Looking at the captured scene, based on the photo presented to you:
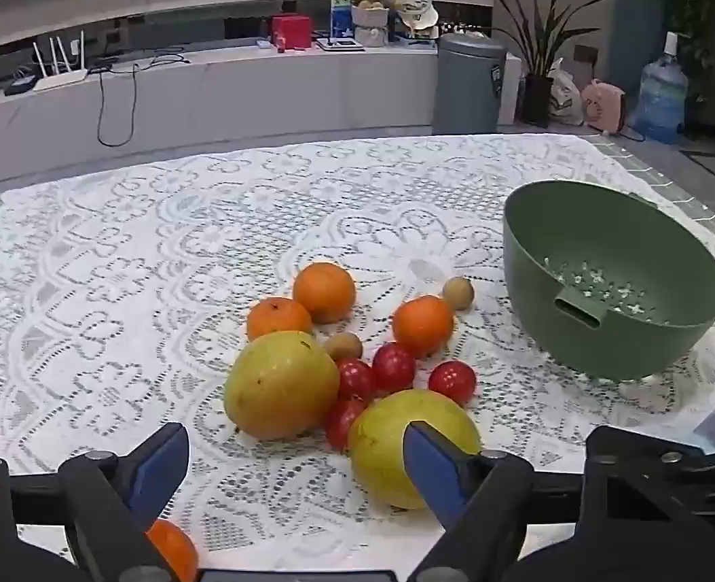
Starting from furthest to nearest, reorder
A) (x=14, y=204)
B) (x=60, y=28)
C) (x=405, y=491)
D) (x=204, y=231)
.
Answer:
(x=60, y=28)
(x=14, y=204)
(x=204, y=231)
(x=405, y=491)

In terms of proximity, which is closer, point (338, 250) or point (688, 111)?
point (338, 250)

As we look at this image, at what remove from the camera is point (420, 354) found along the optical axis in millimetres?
344

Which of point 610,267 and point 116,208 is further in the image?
point 116,208

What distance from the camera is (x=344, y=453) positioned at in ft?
0.94

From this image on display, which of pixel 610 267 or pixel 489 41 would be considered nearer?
pixel 610 267

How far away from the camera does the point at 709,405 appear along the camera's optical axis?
323mm

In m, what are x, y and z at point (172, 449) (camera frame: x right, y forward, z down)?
(-0.046, 0.118, 0.040)

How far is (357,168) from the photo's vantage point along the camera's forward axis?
2.010 feet

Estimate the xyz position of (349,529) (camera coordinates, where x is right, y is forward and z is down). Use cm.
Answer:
(-0.2, 25.0, 12.7)

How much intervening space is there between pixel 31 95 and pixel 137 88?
386 millimetres

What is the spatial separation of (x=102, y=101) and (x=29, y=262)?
4.431 ft

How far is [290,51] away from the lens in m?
1.69

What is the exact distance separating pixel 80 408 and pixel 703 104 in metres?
3.10

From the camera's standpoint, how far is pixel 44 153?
151.6 centimetres

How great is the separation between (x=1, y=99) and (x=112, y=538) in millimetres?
1945

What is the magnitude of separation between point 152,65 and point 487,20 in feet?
4.76

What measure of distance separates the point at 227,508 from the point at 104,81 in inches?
65.56

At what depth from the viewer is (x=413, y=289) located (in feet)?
1.36

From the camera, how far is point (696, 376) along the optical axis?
347mm

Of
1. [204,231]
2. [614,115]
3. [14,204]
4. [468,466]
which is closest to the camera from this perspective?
[468,466]

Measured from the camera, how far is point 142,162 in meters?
1.60

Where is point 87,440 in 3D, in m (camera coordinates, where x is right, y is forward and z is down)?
(-0.169, 0.279, 0.095)
